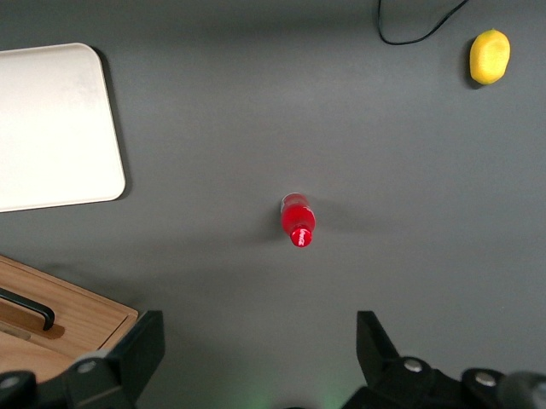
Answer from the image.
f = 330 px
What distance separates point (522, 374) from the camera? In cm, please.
Estimated at 10.5 cm.

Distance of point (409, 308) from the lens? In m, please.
Roughly 0.671 m.

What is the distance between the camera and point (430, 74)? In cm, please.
Point (430, 74) sits about 57.9 cm away.

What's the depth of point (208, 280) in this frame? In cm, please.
About 64.7 cm.

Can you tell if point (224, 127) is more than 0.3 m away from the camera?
yes

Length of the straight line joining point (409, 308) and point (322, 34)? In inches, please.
21.7 in or so.

